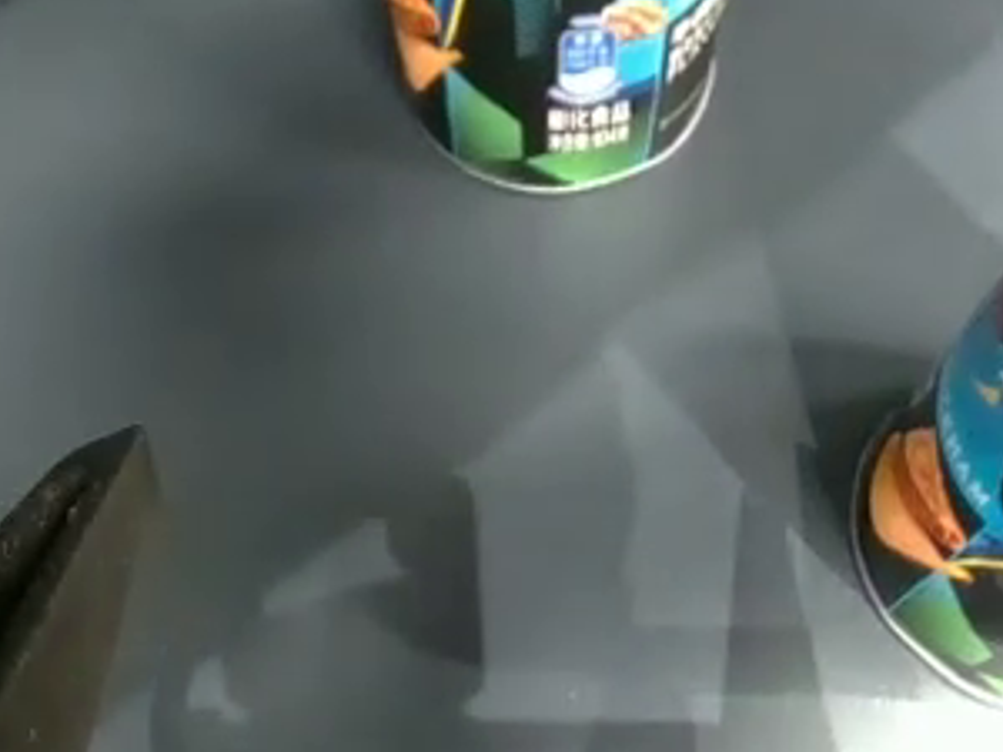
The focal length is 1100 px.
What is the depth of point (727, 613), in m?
0.19
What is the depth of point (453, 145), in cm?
22.1
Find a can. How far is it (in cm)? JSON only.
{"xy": [556, 8], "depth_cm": 17.8}
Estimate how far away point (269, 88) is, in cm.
23.5
